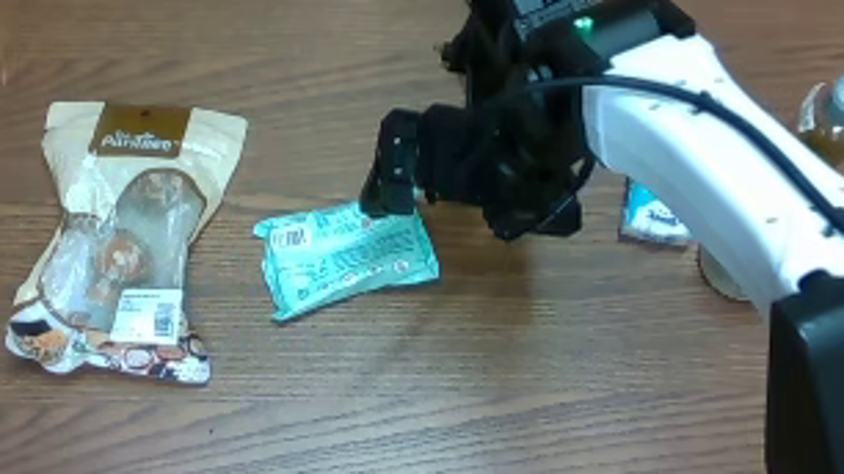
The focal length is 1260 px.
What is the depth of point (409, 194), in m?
0.796
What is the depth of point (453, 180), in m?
0.780
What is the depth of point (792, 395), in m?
0.491
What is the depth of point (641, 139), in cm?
59.2
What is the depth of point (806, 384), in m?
0.476
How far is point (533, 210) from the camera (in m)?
0.796
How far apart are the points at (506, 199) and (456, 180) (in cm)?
3.4
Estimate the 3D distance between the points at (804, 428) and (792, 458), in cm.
2.6
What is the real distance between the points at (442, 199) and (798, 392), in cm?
31.8
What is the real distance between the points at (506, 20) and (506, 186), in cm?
10.6
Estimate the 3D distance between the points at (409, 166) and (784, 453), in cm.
33.5
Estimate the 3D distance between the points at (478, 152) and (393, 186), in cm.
5.9
